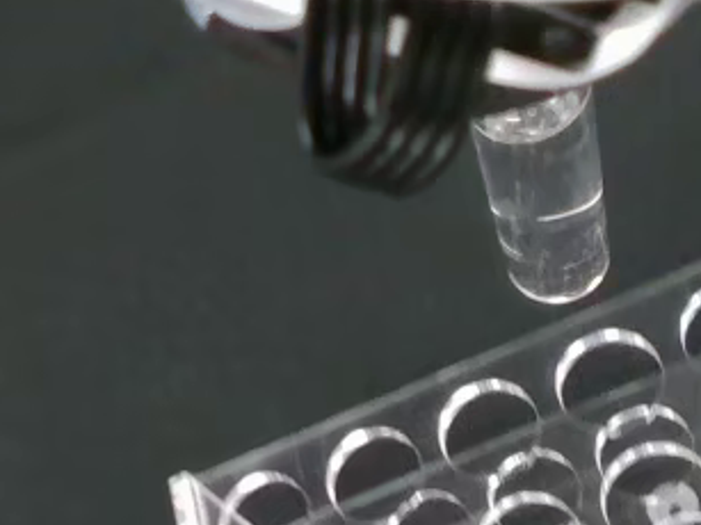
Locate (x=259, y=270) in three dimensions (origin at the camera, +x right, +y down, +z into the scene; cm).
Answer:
(-2.6, 0.2, 39.0)

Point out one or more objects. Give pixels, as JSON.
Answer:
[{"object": "tube", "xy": [542, 227]}]

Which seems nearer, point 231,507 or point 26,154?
point 231,507

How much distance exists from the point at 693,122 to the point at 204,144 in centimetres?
14.2

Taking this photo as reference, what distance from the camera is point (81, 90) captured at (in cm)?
45.2

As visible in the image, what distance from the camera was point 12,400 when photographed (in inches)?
15.76

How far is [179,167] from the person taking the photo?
0.42 m

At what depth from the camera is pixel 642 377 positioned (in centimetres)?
33.0

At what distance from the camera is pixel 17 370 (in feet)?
1.33

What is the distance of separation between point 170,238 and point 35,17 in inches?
4.60

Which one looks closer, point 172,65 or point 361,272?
point 361,272

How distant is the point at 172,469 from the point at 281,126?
0.356 feet

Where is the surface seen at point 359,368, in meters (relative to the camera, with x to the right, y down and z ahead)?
(0.002, 0.028, 0.362)

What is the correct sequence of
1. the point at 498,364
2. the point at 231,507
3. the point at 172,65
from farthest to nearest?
1. the point at 172,65
2. the point at 498,364
3. the point at 231,507

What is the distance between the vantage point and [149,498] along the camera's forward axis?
1.202ft

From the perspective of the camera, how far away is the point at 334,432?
1.140ft

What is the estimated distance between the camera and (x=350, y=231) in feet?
1.26

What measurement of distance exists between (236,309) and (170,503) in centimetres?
5.8
